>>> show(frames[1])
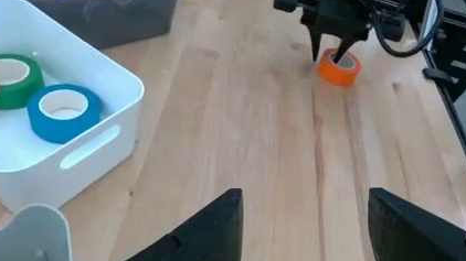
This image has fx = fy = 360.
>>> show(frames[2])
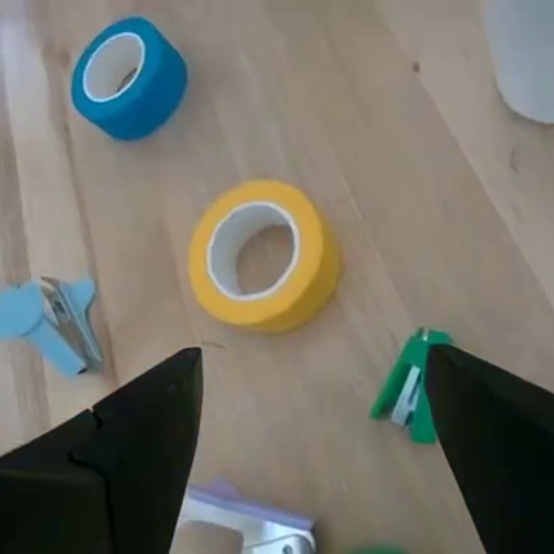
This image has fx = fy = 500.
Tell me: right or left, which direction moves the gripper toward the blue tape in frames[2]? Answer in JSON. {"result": "left"}
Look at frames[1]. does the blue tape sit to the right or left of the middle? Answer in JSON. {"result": "left"}
